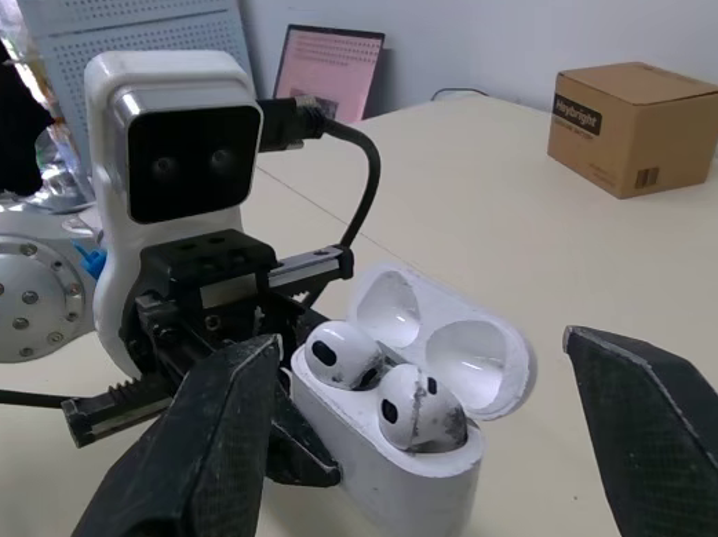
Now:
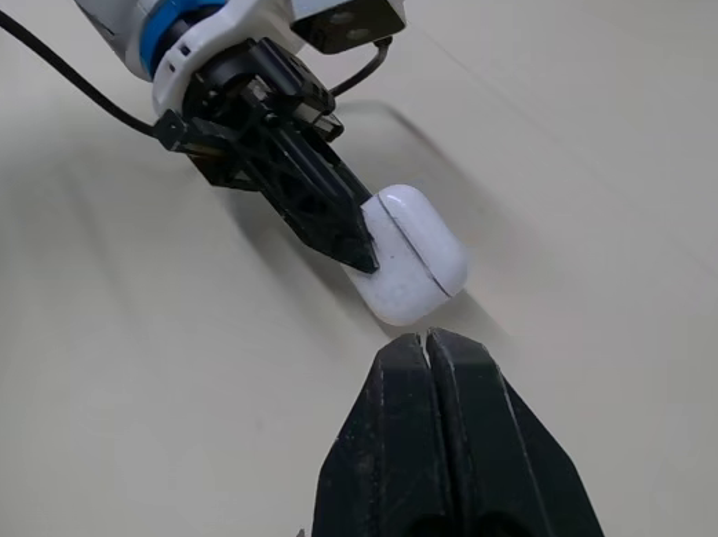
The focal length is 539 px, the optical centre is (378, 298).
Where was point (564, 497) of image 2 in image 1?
on the gripper
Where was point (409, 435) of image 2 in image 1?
on the gripper
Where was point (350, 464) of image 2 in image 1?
on the gripper
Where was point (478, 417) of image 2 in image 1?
on the gripper
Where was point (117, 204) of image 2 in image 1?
out of view
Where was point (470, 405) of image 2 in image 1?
on the gripper
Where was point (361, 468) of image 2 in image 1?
on the gripper
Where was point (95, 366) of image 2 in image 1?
out of view
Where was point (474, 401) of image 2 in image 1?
on the gripper
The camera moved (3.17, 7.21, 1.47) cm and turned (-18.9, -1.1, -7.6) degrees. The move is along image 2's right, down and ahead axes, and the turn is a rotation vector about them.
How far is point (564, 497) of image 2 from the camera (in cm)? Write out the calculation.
Same point in image 1: it moves with the camera, so can't triangulate
Depth by eye ≈ 6.2 cm
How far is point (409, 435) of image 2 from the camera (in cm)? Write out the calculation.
Same point in image 1: it moves with the camera, so can't triangulate
Depth by eye ≈ 6.6 cm
